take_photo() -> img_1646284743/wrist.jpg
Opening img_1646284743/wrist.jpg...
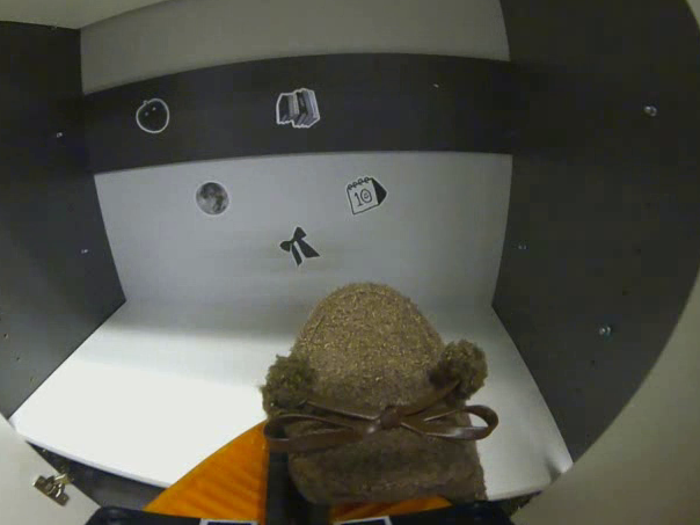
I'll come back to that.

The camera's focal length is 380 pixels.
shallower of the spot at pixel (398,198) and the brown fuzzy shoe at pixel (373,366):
brown fuzzy shoe at pixel (373,366)
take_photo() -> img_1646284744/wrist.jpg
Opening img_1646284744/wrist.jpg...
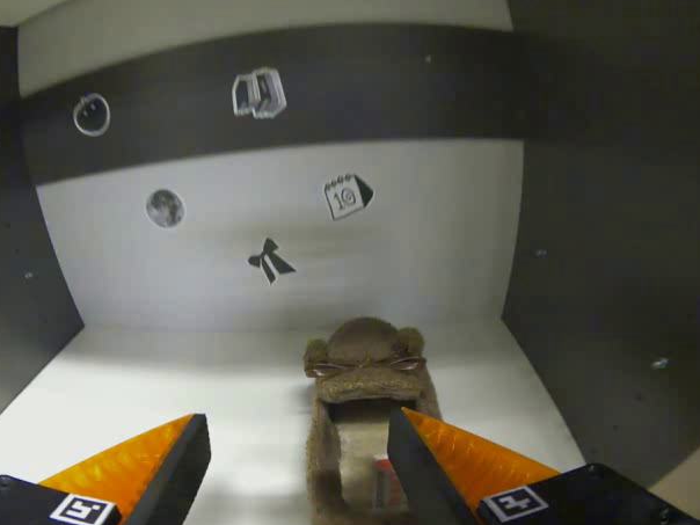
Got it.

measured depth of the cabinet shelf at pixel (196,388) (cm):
30.0
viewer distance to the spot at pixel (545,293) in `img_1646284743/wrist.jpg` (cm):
31.6
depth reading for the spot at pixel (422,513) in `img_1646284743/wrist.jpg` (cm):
6.7
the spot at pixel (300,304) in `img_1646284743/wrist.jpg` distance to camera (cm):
46.6
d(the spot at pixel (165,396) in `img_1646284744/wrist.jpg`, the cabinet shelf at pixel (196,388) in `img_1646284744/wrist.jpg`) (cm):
3.1
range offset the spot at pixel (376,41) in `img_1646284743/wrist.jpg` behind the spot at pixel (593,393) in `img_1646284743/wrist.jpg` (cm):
10.9
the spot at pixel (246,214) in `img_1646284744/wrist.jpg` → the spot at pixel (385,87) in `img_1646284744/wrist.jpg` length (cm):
18.0
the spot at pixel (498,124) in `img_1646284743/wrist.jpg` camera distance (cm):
36.1
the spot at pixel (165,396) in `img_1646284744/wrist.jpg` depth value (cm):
28.6
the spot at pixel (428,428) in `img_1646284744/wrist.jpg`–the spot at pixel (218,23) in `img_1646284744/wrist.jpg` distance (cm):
35.5
